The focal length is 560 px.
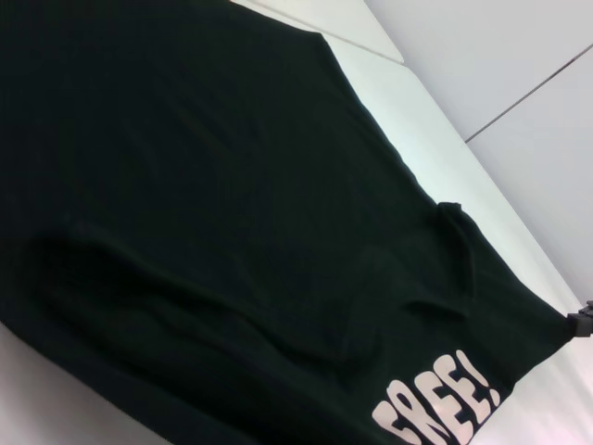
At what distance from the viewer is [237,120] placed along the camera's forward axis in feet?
1.380

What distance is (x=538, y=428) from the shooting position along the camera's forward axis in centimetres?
49.2

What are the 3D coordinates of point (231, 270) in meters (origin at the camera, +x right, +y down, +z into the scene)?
(-0.034, 0.026, 0.322)

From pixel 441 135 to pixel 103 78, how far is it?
62.0cm

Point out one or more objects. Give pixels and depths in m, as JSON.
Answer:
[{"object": "shirt", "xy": [212, 205], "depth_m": 0.347}]

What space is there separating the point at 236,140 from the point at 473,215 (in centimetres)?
43.4

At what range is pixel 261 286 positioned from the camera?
0.331 metres

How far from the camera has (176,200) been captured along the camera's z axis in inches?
12.87

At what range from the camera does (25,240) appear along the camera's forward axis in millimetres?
241

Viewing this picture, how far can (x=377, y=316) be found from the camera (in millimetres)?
387

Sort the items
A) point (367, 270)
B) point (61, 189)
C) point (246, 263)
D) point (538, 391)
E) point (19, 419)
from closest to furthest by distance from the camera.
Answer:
point (19, 419)
point (61, 189)
point (246, 263)
point (367, 270)
point (538, 391)

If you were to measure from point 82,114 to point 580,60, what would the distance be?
2.622 ft

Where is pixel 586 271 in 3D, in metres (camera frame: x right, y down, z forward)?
(0.458, 0.071, 0.884)

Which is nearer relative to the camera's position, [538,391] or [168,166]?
[168,166]

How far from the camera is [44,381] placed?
0.215 meters

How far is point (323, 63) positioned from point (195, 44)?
0.634ft

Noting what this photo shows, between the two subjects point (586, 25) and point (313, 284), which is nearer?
point (313, 284)

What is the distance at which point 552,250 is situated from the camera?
90.3 centimetres
